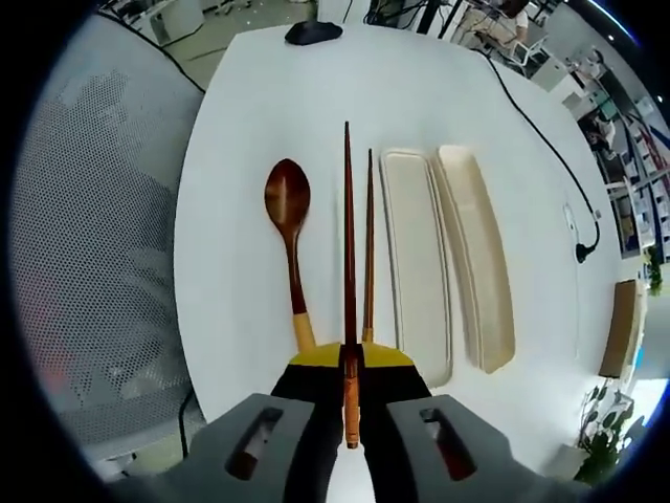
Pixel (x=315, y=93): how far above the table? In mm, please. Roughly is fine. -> 0
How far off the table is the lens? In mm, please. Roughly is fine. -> 185
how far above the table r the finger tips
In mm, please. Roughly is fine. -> 51
